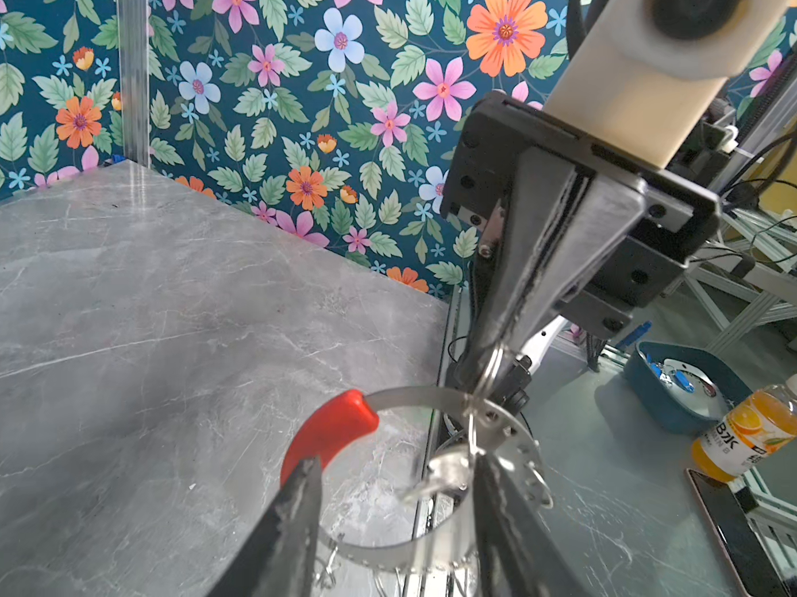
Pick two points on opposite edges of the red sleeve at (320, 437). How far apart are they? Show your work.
Physical span ≈ 1.5 cm
Endpoints: (306, 419), (335, 456)
Apparent span = √((335 - 306)² + (456 - 419)²) = 47 px
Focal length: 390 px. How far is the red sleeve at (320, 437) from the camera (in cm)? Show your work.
Distance from the camera = focal length × physical span / apparent span = 390 × 1.5 / 47 = 12.4 cm
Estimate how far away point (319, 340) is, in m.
0.582
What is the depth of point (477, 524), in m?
0.083
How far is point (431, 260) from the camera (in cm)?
80.5
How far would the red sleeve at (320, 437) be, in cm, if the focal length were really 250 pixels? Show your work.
Distance from the camera = focal length × physical span / apparent span = 250 × 1.5 / 47 = 8.0 cm
